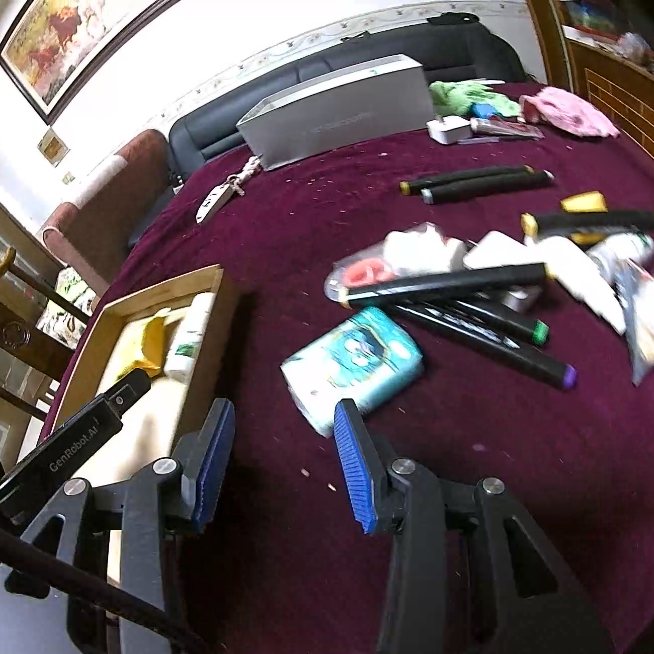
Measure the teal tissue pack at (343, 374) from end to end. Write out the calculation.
Physical size ≈ 8.0 cm
Edge pixels: (296, 405), (406, 334)
Size in the image = √((406 − 296)² + (405 − 334)²) = 131 px
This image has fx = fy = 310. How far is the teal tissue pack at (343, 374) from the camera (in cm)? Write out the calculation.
Distance from the camera = focal length × physical size / size in the image = 310 × 8.0 / 131 = 18.9 cm
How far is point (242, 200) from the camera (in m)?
0.439
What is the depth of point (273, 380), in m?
0.226
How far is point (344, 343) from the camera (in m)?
0.194
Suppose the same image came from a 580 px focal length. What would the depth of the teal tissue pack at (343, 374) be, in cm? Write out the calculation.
Distance from the camera = focal length × physical size / size in the image = 580 × 8.0 / 131 = 35.4 cm
